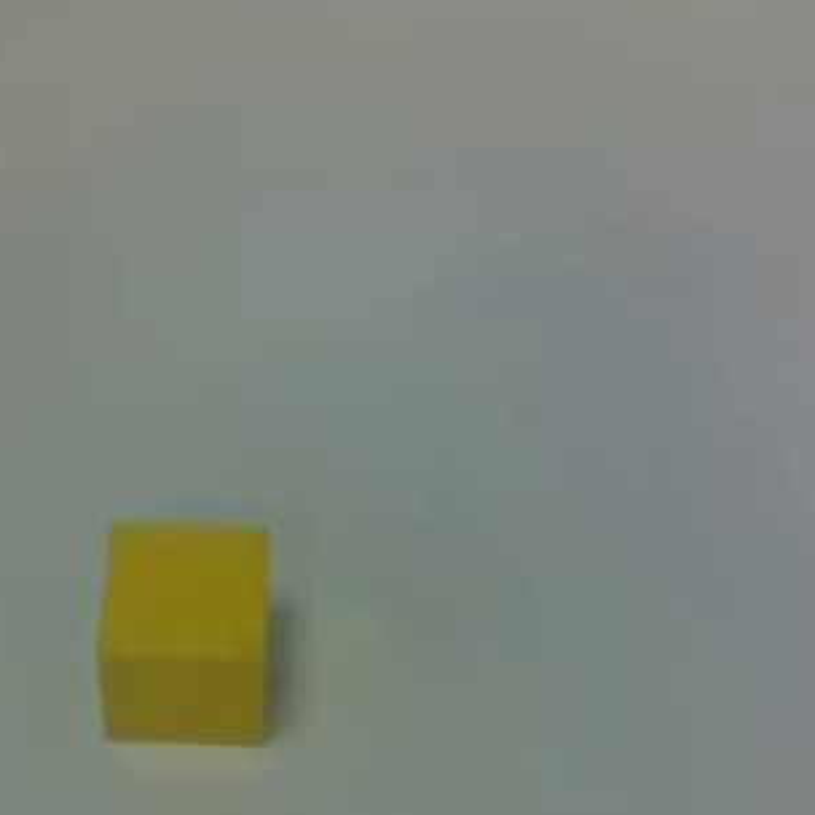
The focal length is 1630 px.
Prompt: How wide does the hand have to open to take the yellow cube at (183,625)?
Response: 3.9 cm

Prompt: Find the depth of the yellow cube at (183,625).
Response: 38.3 cm

